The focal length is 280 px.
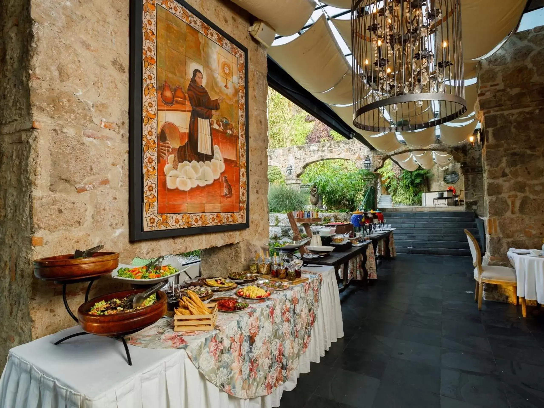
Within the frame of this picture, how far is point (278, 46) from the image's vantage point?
3309mm

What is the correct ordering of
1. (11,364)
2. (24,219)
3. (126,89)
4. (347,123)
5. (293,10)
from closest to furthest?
1. (11,364)
2. (24,219)
3. (126,89)
4. (293,10)
5. (347,123)

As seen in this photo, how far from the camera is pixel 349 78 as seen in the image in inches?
168

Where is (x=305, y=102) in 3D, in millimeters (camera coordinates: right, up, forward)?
(579, 1756, 4850)

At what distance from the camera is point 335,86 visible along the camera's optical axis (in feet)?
14.1

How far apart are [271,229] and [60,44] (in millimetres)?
7313

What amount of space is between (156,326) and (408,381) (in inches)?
73.5

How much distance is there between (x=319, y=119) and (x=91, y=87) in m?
4.83

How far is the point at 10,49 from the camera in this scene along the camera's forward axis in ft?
4.74

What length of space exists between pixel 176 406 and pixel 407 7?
2981 millimetres

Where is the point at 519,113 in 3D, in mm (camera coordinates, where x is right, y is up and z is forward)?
(3395, 1244, 3769)

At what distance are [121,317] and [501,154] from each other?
191 inches

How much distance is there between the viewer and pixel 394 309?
3.59 meters

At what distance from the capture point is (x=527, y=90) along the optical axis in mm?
3699

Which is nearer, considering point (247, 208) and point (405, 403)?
point (405, 403)

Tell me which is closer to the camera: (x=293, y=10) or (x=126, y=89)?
(x=126, y=89)

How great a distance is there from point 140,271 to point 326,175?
32.7 feet

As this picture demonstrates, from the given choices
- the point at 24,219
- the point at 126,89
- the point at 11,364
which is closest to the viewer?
the point at 11,364

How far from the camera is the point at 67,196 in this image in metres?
1.45

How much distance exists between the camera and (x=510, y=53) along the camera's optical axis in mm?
3772

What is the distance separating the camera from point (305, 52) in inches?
134

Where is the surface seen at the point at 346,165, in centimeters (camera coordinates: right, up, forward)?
(386, 202, 1452)

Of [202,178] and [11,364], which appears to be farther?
[202,178]
